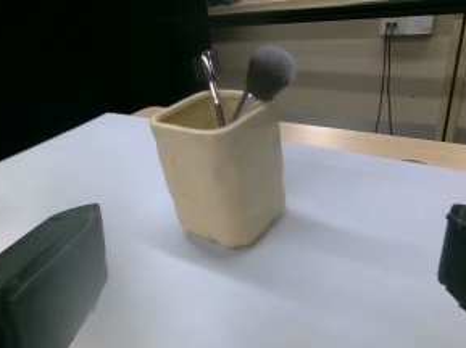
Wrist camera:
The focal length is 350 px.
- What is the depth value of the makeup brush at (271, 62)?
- 0.25 m or so.
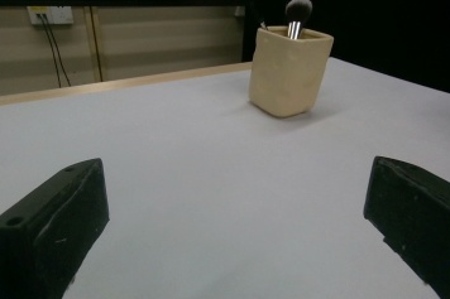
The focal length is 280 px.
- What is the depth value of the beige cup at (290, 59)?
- 0.34 m or so.
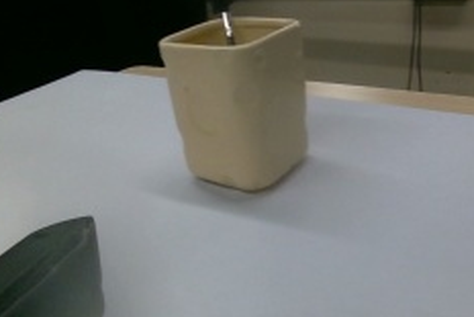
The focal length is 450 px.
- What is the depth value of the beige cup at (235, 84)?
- 0.28 m or so.
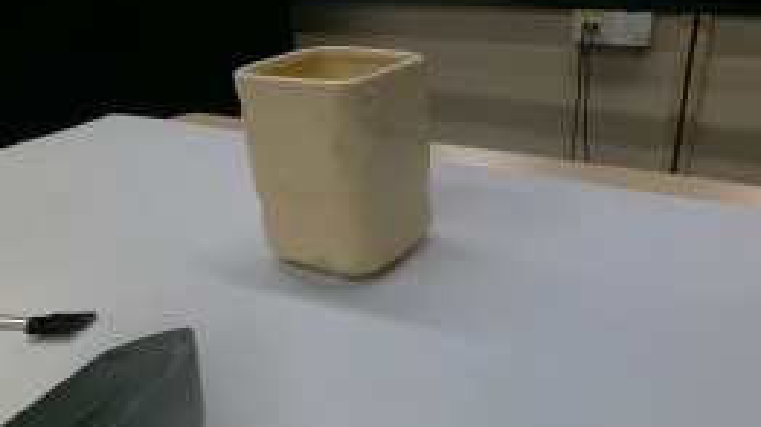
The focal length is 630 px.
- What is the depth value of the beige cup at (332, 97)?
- 0.29 m or so.
